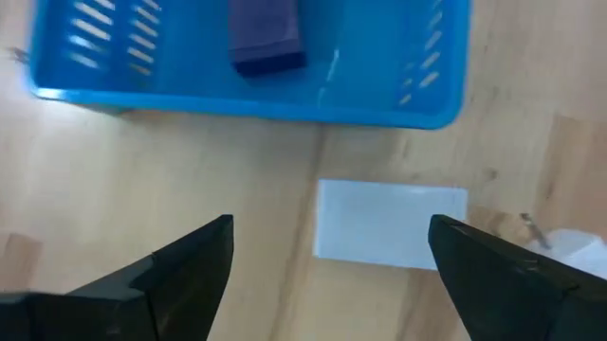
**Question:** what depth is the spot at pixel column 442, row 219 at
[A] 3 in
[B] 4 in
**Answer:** B

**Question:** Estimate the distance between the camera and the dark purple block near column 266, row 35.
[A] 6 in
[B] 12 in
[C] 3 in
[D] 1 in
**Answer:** A

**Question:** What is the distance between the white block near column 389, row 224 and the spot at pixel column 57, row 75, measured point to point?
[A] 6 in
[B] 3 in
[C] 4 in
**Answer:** A

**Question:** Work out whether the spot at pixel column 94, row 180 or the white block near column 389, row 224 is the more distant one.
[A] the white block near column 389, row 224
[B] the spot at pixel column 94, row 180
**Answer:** B

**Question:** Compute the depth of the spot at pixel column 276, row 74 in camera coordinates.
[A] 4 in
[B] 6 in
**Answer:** B

